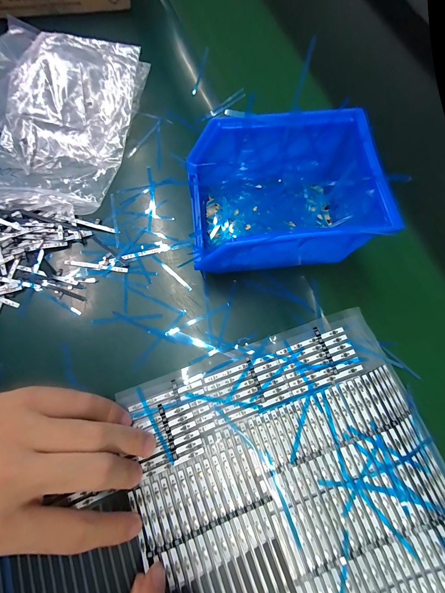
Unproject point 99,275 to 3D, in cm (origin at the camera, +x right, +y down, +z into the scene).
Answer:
(-11.3, -2.0, 23.1)

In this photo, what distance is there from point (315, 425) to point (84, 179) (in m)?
0.302

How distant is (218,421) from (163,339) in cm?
7.9

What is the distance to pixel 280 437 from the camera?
0.193 metres

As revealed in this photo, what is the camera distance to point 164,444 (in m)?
0.189

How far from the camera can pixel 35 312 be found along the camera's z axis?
223 mm

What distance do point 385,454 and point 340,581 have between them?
0.086 metres

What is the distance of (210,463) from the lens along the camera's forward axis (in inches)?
7.28

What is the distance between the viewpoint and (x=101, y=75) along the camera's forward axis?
0.863ft

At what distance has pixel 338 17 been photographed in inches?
27.52

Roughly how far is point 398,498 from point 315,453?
60 mm

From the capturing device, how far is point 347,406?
0.197m

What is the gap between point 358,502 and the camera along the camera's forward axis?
0.592ft

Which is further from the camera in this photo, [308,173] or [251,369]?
[308,173]

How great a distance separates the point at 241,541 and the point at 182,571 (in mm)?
43

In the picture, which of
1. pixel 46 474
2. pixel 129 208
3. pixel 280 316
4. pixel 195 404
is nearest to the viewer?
pixel 46 474

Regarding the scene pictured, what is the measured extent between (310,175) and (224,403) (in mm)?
220

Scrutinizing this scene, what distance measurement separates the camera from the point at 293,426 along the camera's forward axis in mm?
195

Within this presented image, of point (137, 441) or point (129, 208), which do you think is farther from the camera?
point (129, 208)

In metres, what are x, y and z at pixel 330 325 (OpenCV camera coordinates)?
(0.094, 0.025, 0.217)

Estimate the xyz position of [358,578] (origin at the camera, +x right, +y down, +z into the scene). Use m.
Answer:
(0.091, 0.188, 0.168)

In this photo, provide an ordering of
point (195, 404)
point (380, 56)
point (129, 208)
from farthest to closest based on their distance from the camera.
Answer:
point (380, 56), point (129, 208), point (195, 404)

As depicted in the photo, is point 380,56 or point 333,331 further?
point 380,56
